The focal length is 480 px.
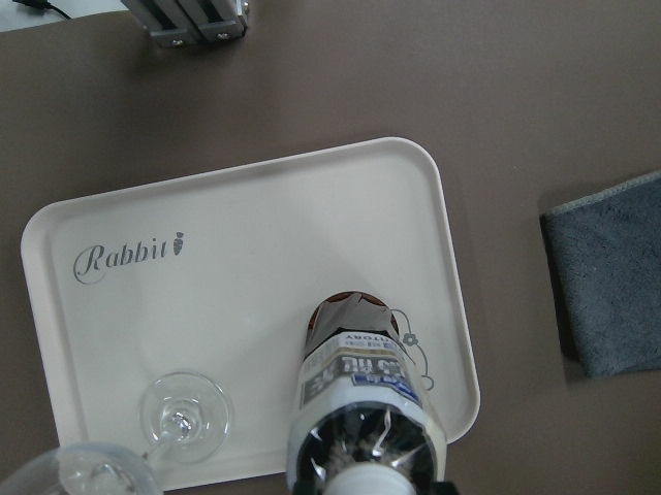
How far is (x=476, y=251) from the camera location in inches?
13.36

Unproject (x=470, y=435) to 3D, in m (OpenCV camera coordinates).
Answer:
(0.099, 0.136, 0.341)

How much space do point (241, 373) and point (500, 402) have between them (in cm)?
18.7

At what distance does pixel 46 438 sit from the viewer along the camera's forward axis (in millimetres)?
354

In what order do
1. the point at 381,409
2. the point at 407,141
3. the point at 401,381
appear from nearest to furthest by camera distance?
the point at 381,409 → the point at 401,381 → the point at 407,141

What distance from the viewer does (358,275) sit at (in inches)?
13.49

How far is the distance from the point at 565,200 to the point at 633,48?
0.116m

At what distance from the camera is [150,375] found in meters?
0.350

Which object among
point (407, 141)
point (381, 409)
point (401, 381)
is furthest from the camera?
point (407, 141)

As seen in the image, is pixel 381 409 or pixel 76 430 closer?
pixel 381 409

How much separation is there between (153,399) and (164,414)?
0.013m

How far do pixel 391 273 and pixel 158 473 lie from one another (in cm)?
22.4

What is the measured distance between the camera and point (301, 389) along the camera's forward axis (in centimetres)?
21.5

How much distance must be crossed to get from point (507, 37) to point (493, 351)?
0.729 feet

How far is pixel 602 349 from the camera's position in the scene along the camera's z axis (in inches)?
12.51

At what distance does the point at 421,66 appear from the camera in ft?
1.113

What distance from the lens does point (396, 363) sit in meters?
0.213

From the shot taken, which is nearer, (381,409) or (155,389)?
(381,409)

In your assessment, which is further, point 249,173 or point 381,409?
point 249,173

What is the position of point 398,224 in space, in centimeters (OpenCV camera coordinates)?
(4.7, -1.5, 34.1)

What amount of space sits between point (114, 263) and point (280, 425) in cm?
17.0

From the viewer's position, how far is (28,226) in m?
0.346

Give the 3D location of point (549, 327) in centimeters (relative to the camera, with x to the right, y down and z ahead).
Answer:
(15.4, 5.8, 33.7)
